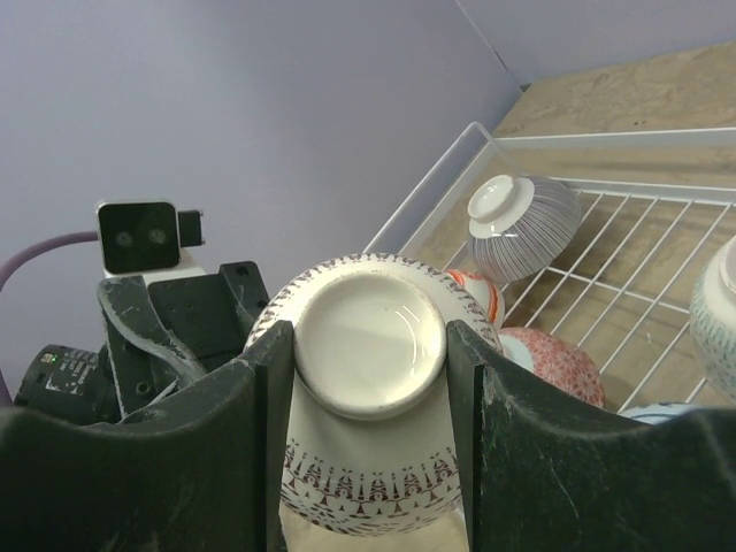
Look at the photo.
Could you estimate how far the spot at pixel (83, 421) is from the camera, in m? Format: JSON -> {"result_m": 0.266}
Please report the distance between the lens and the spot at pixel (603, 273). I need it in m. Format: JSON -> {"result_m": 0.398}
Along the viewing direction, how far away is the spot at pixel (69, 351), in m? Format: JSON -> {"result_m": 0.284}
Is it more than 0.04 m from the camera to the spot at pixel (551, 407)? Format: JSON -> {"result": true}
